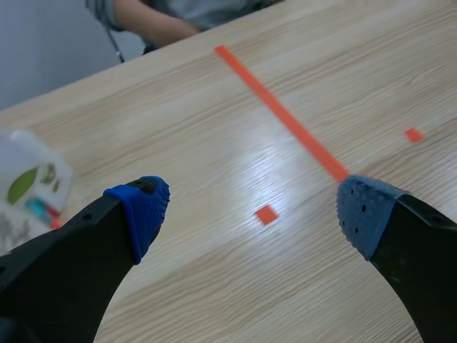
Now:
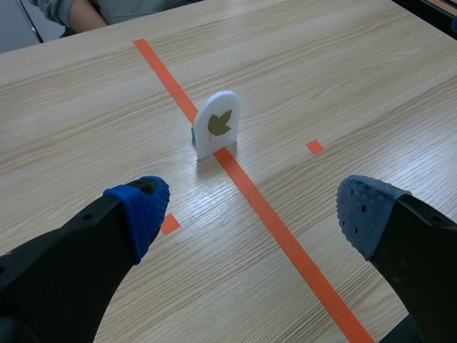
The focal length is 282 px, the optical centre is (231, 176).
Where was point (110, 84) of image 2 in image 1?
[197, 88]
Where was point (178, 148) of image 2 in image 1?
[268, 143]
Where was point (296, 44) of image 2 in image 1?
[379, 33]
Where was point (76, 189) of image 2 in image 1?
[176, 183]
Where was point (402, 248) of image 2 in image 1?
on the gripper
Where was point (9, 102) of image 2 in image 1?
[113, 110]
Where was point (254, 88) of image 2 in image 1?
[339, 81]
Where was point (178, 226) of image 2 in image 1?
[277, 216]
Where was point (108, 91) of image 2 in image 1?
[196, 94]
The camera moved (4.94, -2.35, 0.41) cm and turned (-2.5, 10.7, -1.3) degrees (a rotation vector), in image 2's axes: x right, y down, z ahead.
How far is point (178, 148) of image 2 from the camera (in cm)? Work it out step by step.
In image 1: (268, 143)
Lens distortion: small
Corrected for the turn = (268, 143) rotated by (2.5, -10.7, 1.3) degrees = (216, 131)
Disparity in x = 216 - 178 = 38 px
Pixels from centre = 216 - 231 = -15 px
Depth = (focal length × move right - pixels from centre × move ahead) / disparity = (282 × 4.94 - (-15) × 0.41) / 38 = (1393.08 - (-6.15)) / 38 = 1399.23 / 38 = 36.8 cm
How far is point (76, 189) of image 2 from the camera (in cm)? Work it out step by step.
In image 1: (176, 183)
Lens distortion: small
Corrected for the turn = (176, 183) rotated by (2.5, -10.7, 1.3) degrees = (119, 169)
Disparity in x = 119 - 76 = 43 px
Pixels from centre = 119 - 231 = -112 px
Depth = (focal length × move right - pixels from centre × move ahead) / disparity = (282 × 4.94 - (-112) × 0.41) / 43 = (1393.08 - (-45.92)) / 43 = 1439 / 43 = 33.5 cm
